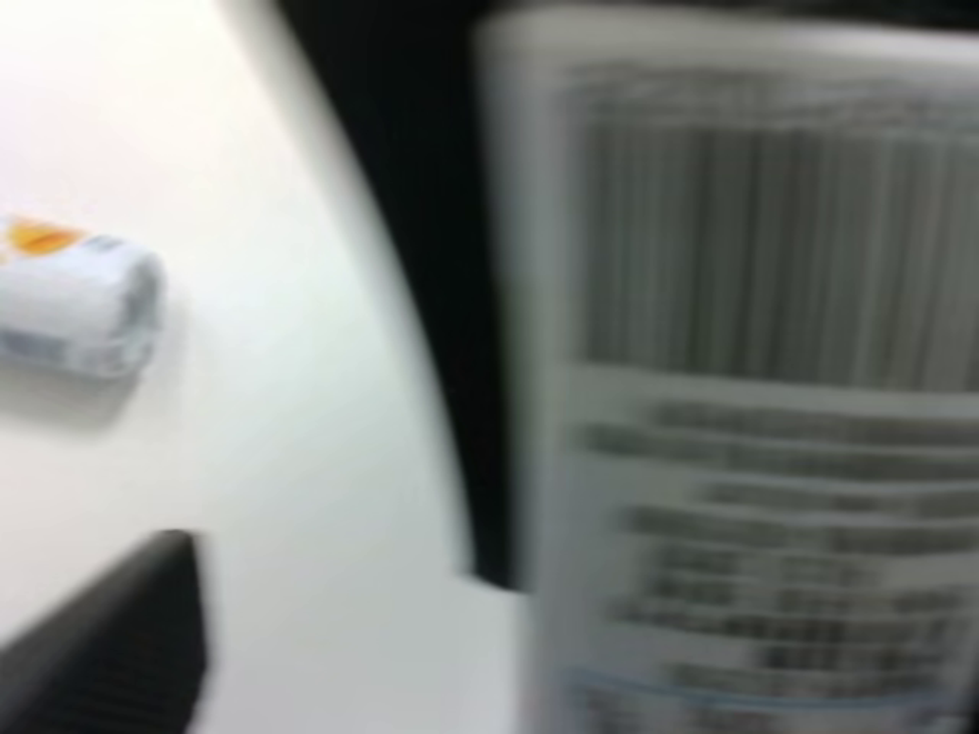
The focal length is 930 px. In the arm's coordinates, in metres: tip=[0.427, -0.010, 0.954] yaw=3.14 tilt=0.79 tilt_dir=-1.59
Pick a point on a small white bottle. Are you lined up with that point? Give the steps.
Small white bottle: at (69, 298)
Going straight down, the gripper lands at: (499, 680)
Error right in the image ≈ -0.134 m
Error up in the image ≈ 0.116 m
Image right, in the arm's axes = (cos(yaw), sin(yaw)) = (cos(3.14), sin(3.14)) = (-1.000, 0.002)
Image up, in the arm's axes = (-sin(yaw), cos(yaw)) = (-0.002, -1.000)
Move = error right · image right + error up · image up = -0.134 · (-1.000, 0.002) + 0.116 · (-0.002, -1.000) = (0.134, -0.116) m
Goal = tip + move = (0.427, -0.010) + (0.134, -0.116) = (0.561, -0.126) m
Distance to move = √(0.134² + (-0.116)²) = 0.177 m
Lined up (within 0.02 m)? 0.177 ≥ 0.02, so no
